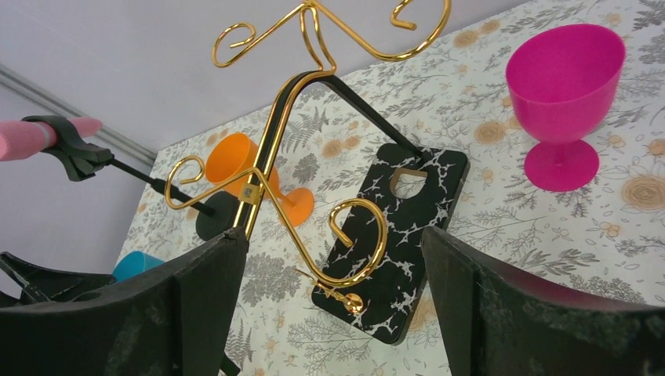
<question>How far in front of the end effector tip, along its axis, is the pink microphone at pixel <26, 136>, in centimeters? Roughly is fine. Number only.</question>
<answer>22</answer>
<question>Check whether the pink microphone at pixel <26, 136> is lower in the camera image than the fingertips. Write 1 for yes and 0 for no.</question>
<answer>0</answer>
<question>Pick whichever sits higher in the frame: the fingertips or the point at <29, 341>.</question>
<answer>the fingertips</answer>
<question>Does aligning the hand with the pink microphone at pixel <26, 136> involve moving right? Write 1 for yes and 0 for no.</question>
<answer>0</answer>
